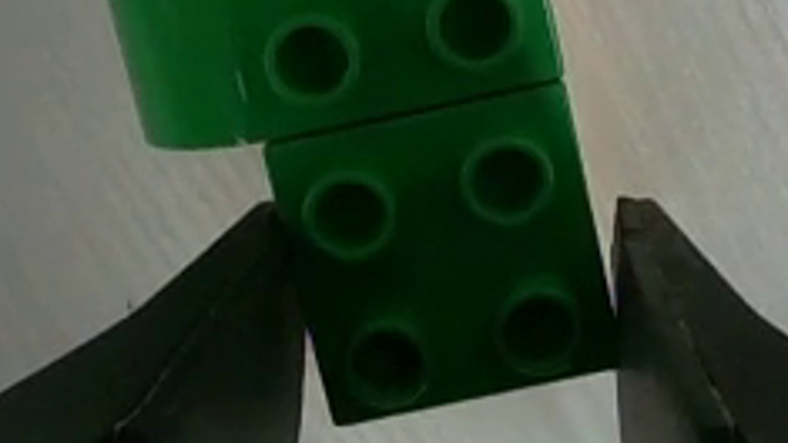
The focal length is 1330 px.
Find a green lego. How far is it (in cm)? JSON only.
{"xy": [447, 243], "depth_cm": 13.2}
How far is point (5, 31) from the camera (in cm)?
16.7
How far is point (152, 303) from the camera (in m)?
0.11
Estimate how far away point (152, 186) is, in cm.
17.2
